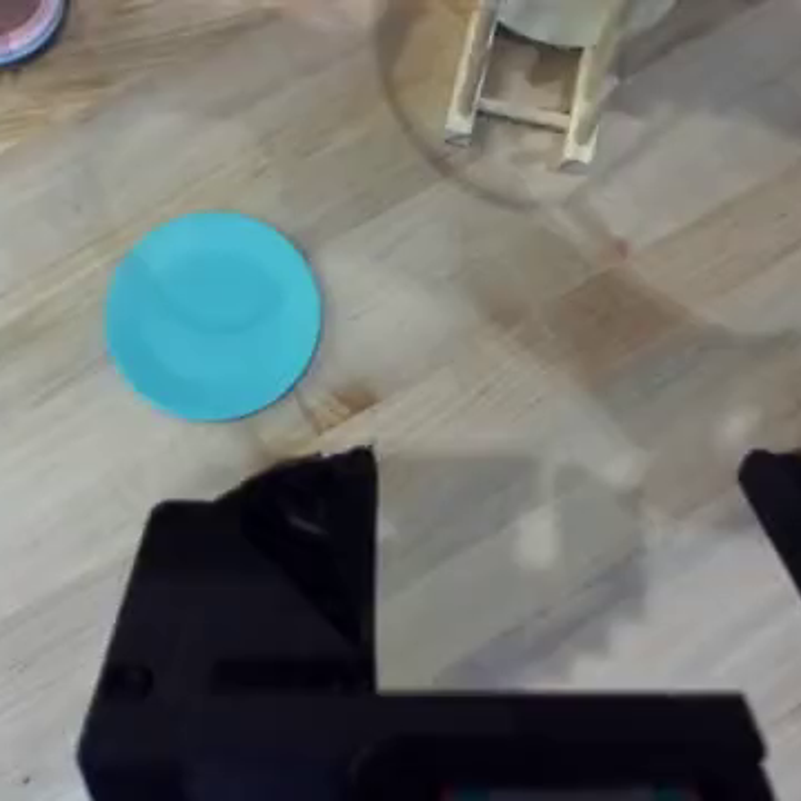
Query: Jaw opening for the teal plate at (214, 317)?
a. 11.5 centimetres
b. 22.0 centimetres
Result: a.
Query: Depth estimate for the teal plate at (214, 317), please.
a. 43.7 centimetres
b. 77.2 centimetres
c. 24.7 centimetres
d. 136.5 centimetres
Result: a.
